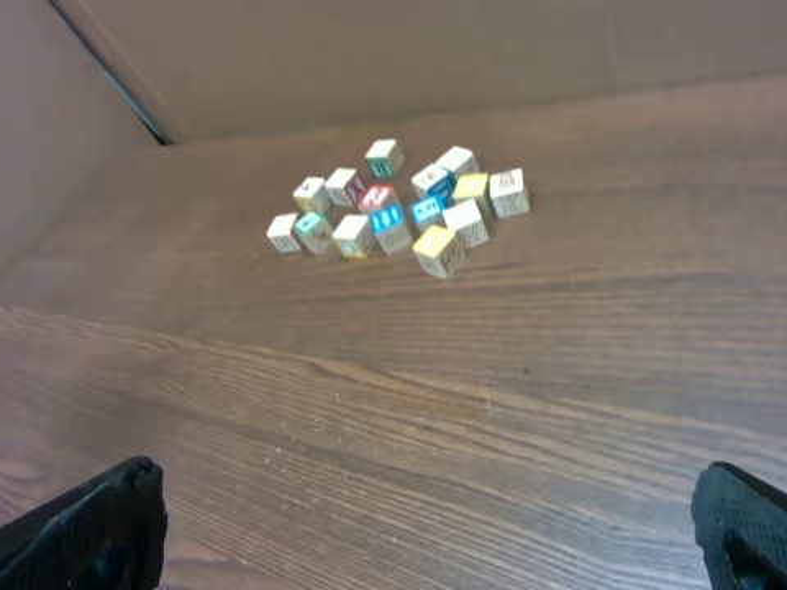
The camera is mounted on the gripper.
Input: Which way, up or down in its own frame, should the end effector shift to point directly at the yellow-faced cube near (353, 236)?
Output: down
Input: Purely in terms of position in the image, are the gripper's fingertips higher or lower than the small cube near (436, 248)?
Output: lower
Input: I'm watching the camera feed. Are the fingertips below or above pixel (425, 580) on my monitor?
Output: above
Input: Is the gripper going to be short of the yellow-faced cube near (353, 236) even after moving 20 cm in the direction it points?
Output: yes
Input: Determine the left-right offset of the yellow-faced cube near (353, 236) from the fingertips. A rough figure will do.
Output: left: 9 cm
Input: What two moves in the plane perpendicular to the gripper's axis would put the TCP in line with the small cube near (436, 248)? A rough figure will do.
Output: left: 1 cm, then down: 8 cm
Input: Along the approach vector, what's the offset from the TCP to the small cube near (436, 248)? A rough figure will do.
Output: 36 cm
